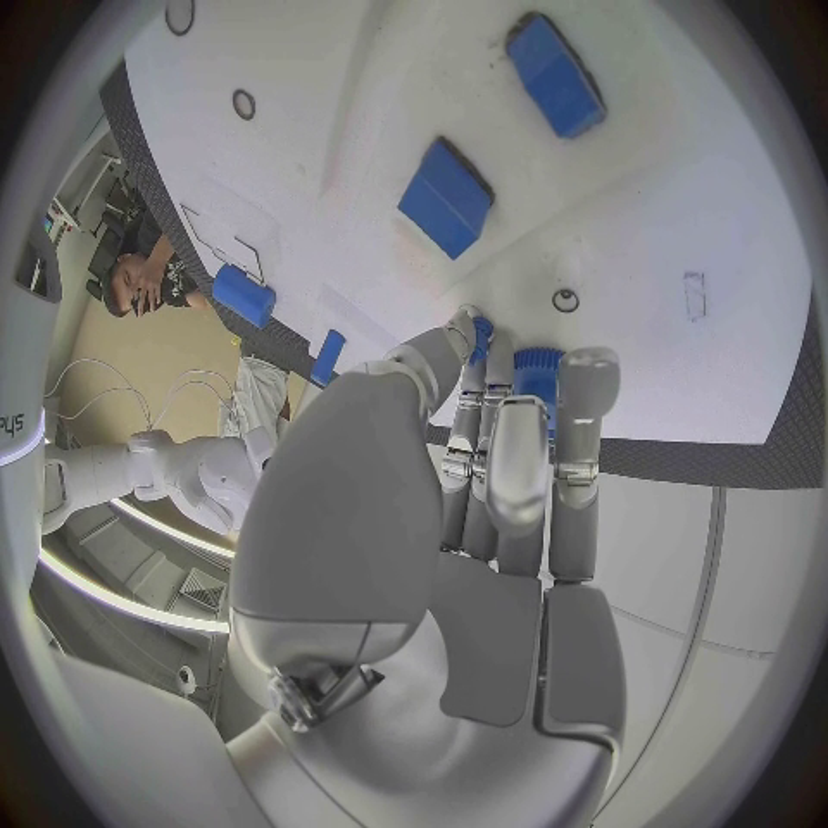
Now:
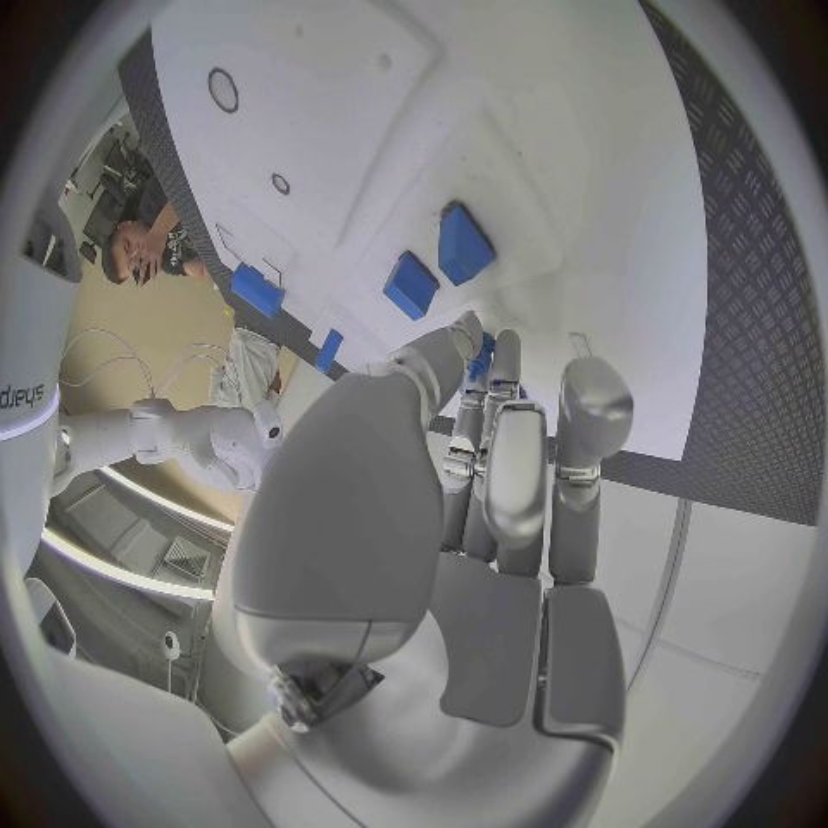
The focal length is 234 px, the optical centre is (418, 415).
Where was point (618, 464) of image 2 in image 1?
[683, 462]
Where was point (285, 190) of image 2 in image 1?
[250, 113]
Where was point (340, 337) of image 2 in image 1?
[342, 339]
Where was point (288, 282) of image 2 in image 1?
[274, 274]
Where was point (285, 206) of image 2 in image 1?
[254, 145]
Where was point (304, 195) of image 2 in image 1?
[273, 109]
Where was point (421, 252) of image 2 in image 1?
[463, 139]
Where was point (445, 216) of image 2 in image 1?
[512, 49]
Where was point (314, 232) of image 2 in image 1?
[293, 172]
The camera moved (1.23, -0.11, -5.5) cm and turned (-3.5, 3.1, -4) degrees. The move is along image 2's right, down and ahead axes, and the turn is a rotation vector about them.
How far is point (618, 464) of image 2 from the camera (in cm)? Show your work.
In image 1: (683, 462)
Lens distortion: too large to triangulate
Estimated depth ≈ 19.9 cm
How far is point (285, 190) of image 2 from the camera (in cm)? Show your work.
In image 1: (250, 113)
Lens distortion: too large to triangulate
Estimated depth ≈ 9.2 cm
